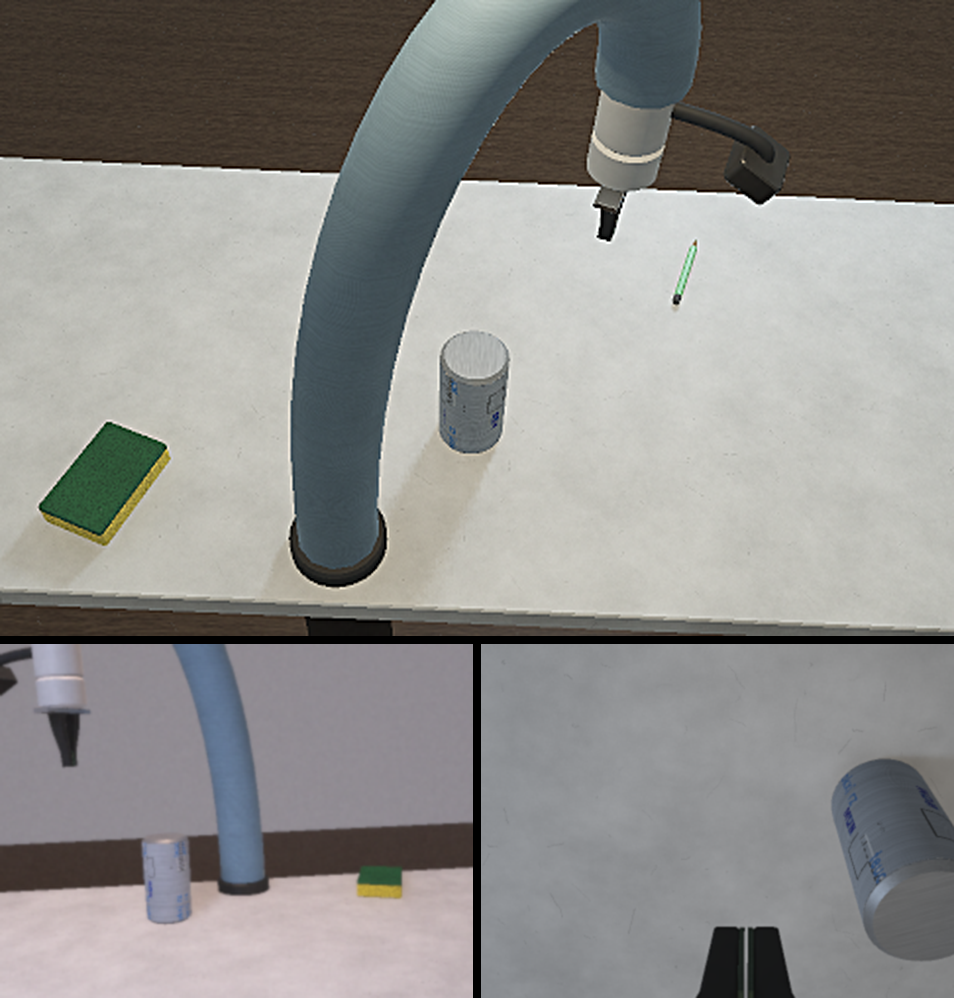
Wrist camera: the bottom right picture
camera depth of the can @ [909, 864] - 26 cm.
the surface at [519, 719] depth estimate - 36 cm.
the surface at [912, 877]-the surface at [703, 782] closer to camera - The surface at [912, 877].
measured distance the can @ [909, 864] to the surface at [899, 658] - 14 cm.
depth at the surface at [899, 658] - 32 cm.
